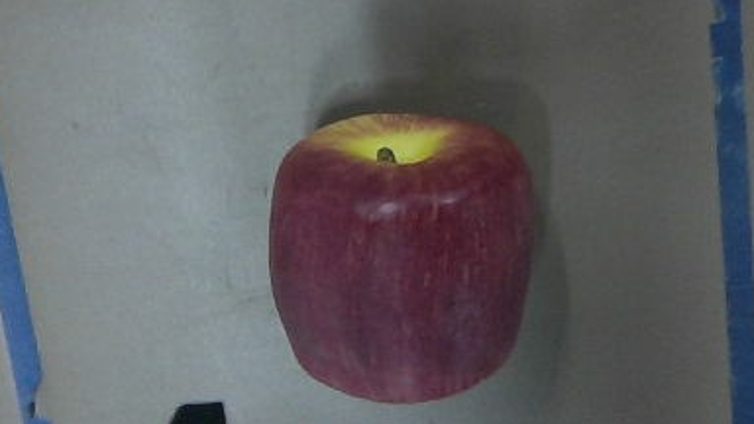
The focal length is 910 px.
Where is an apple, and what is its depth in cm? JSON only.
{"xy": [399, 250], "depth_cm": 22.6}
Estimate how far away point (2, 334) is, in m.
0.309
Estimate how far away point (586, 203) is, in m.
0.300
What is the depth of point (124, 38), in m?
0.288
